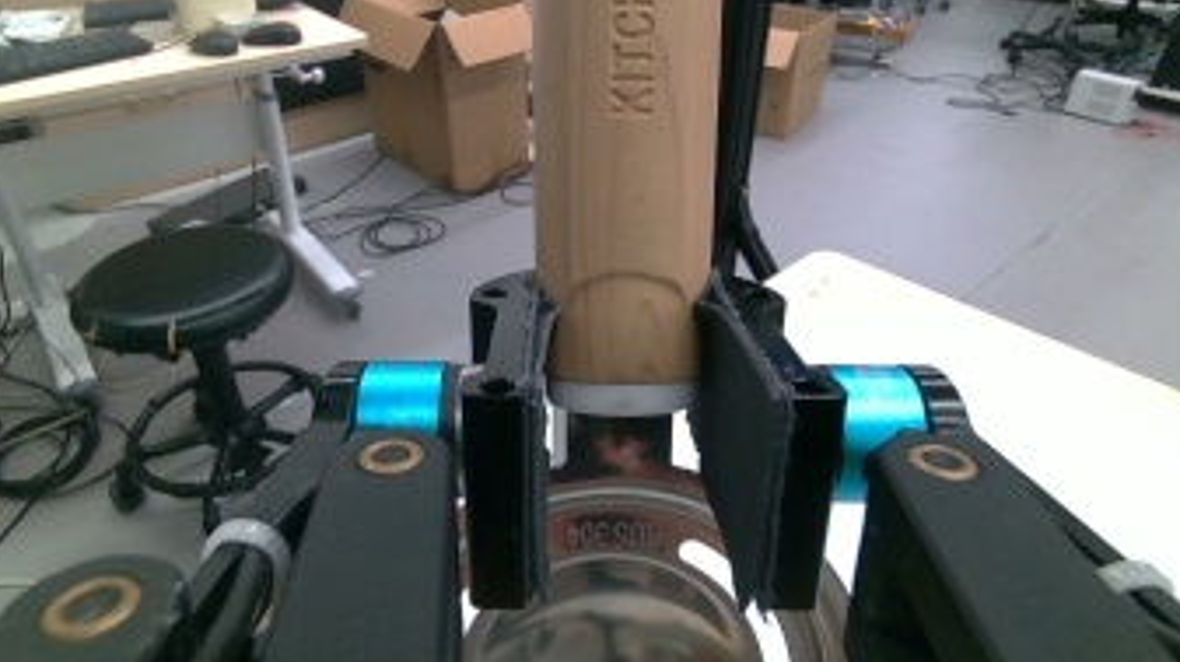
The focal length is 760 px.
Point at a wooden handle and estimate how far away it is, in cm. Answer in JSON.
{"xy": [625, 61], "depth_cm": 9.6}
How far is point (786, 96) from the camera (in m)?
2.613
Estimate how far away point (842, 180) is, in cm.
244.9
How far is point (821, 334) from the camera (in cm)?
65.0
